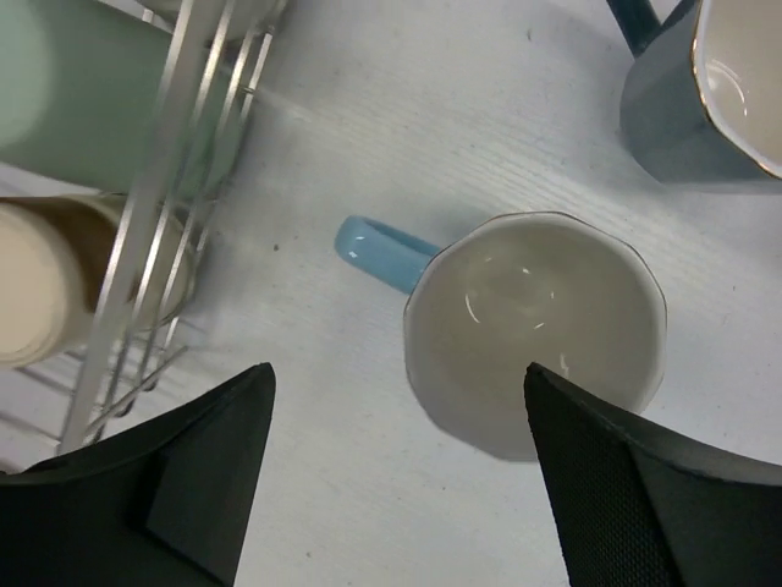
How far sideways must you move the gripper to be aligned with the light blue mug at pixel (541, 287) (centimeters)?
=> right 7.4
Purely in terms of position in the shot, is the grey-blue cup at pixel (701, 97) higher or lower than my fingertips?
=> higher
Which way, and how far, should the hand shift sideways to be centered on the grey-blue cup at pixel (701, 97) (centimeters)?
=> right 8.8
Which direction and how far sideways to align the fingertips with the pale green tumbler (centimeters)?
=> left 9.8
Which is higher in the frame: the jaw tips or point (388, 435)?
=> the jaw tips
